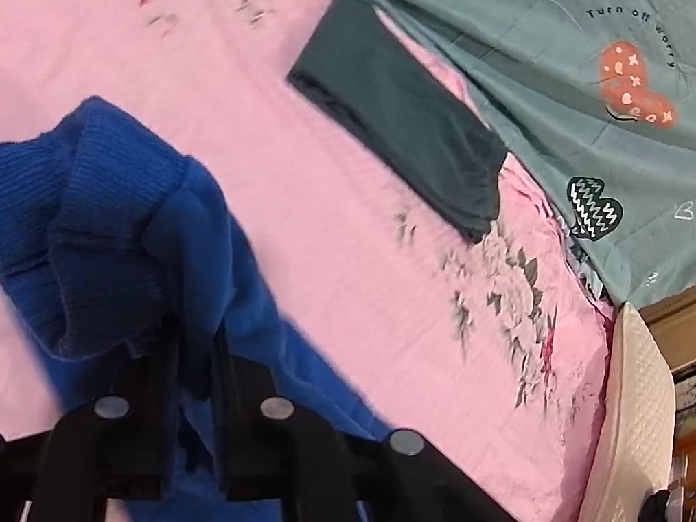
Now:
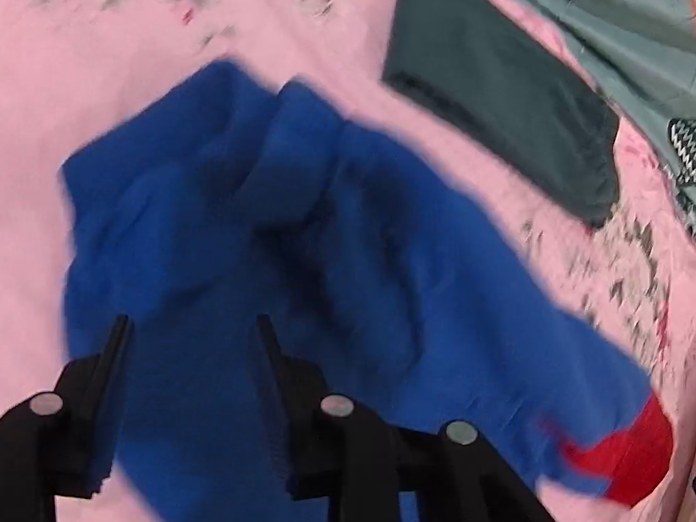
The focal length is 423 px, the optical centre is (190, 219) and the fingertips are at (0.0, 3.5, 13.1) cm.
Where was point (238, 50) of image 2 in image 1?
[176, 32]
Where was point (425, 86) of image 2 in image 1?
[322, 87]
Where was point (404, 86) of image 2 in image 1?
[304, 85]
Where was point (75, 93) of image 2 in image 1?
[44, 32]
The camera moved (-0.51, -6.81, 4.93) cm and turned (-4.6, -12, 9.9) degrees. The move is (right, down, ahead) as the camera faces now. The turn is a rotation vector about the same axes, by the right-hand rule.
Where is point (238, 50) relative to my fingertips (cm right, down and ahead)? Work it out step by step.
Same point in image 1: (176, 32)
Lens distortion: too large to triangulate
Depth ~ 24.5 cm
Right of the camera ~ 3.0 cm
Down from the camera ~ -10.4 cm
Offset = (right, down, depth) - fingertips = (3.0, -10.4, 24.5) - (0.0, 3.5, 13.1) = (3.0, -13.9, 11.4) cm
Between the fingers? no
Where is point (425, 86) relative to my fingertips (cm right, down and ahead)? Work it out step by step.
Same point in image 1: (322, 87)
Lens distortion: too large to triangulate
Depth ~ 23.5 cm
Right of the camera ~ 15.3 cm
Down from the camera ~ -8.7 cm
Offset = (right, down, depth) - fingertips = (15.3, -8.7, 23.5) - (0.0, 3.5, 13.1) = (15.3, -12.2, 10.4) cm
Between the fingers? no
